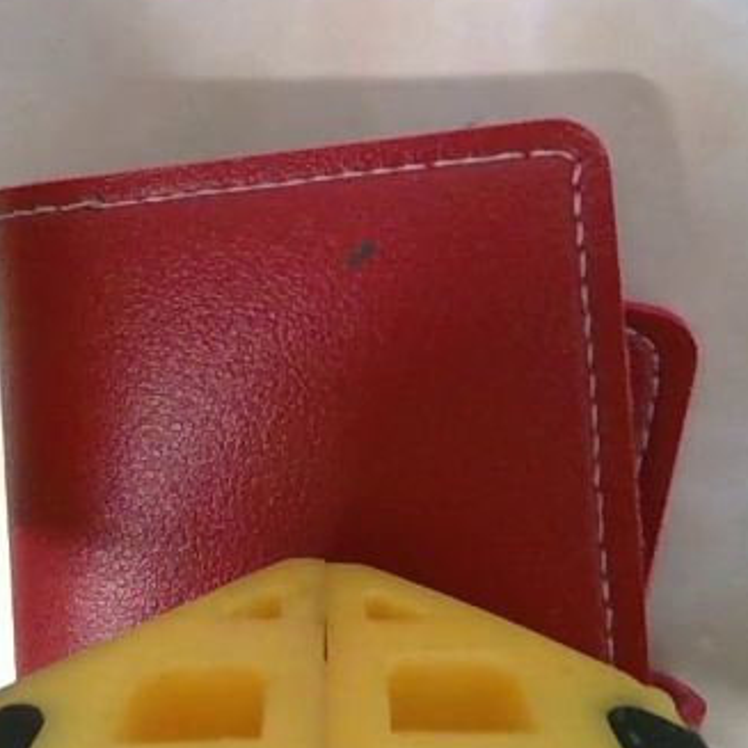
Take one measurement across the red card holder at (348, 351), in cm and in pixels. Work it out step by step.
True size ≈ 6.8 cm
Edge pixels: (4, 430), (628, 397)
Size in the image = √((628 − 4)² + (430 − 397)²) = 625 px
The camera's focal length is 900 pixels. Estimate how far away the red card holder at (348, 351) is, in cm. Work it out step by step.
Depth = focal length × true size / size in the image = 900 × 6.8 / 625 = 9.8 cm
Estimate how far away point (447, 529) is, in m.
0.09
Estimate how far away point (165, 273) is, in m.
0.09
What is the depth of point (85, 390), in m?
0.10
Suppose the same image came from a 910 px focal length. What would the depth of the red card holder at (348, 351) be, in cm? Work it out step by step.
Depth = focal length × true size / size in the image = 910 × 6.8 / 625 = 9.9 cm
